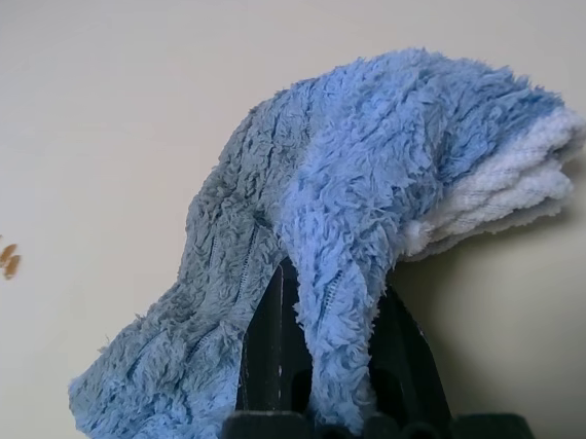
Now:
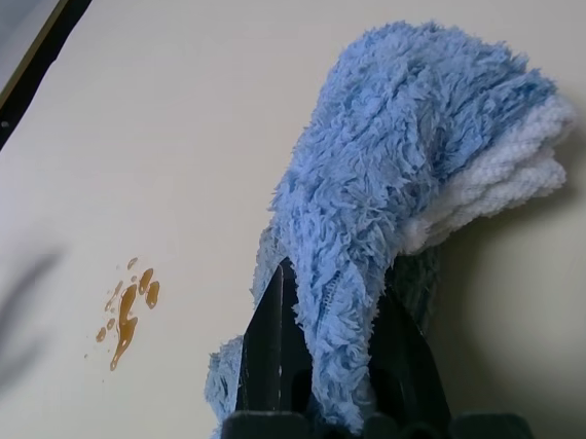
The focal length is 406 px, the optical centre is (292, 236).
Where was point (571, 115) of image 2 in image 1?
moved
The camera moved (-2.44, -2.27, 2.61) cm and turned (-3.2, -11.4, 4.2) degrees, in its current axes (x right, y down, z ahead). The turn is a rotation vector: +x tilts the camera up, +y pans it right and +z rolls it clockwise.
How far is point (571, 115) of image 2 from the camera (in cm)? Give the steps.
Match in image 1: it moved, so can't triangulate
Depth by eye ≈ 9.1 cm
